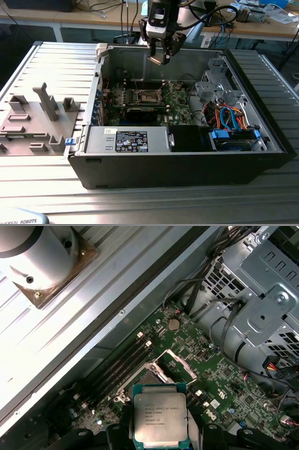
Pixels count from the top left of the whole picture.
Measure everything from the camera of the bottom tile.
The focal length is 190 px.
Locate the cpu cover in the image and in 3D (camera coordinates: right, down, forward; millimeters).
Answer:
[185,366], at (62, 46, 319)

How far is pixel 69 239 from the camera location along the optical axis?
330mm

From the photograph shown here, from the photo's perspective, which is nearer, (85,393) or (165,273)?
(165,273)

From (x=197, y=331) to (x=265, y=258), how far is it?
14.2 cm

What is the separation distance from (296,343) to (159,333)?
0.661 ft

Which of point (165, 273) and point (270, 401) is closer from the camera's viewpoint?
point (165, 273)

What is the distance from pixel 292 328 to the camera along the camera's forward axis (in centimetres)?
24.1

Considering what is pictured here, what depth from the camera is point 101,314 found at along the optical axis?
179 mm

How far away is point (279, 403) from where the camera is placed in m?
0.30

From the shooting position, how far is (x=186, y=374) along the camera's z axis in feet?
1.04

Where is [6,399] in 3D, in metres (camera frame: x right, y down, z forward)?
(-0.263, 0.108, 0.335)

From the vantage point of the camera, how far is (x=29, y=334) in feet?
1.12

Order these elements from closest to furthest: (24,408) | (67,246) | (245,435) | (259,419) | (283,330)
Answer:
(245,435), (24,408), (283,330), (259,419), (67,246)

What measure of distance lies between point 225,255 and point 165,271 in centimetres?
12.5

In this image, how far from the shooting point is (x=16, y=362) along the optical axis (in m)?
0.34

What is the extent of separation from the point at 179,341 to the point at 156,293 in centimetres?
11.0

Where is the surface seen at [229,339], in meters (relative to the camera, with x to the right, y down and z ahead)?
(0.143, -0.002, 0.329)

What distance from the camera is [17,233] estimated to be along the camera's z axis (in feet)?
0.79
